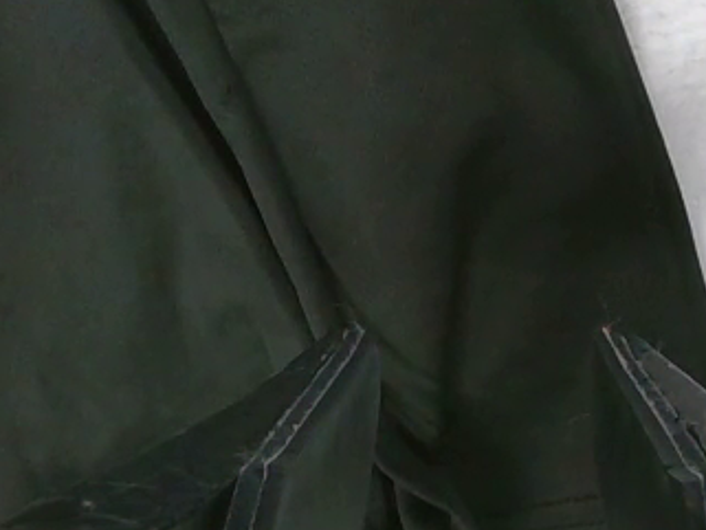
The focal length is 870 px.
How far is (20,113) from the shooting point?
21.5cm

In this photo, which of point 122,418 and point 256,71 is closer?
point 256,71

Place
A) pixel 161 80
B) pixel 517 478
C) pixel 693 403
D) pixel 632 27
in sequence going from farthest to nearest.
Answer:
1. pixel 517 478
2. pixel 161 80
3. pixel 632 27
4. pixel 693 403

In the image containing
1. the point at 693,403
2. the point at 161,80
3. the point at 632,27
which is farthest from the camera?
the point at 161,80

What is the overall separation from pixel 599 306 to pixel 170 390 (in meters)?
0.112

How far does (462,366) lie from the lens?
220mm

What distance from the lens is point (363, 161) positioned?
20.6 centimetres

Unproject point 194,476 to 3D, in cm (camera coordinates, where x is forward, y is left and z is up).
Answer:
(8.5, 1.5, -2.0)

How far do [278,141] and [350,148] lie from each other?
1.7cm

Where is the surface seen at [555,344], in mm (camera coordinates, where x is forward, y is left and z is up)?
(214, -51, -20)

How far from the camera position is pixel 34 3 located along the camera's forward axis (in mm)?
206

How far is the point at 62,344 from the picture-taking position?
0.767ft

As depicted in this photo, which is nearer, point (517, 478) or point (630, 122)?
point (630, 122)

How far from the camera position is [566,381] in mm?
217

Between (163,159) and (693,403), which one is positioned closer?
(693,403)

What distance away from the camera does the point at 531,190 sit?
7.95 inches

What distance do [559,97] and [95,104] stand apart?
0.108 meters

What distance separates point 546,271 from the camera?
208 mm

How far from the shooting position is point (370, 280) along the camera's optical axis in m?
0.216

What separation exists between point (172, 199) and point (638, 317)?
0.117 metres

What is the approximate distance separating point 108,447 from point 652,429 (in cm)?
17.9

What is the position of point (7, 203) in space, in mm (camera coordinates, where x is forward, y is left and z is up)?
(223, 83, 15)

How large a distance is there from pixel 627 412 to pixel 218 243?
0.131 m
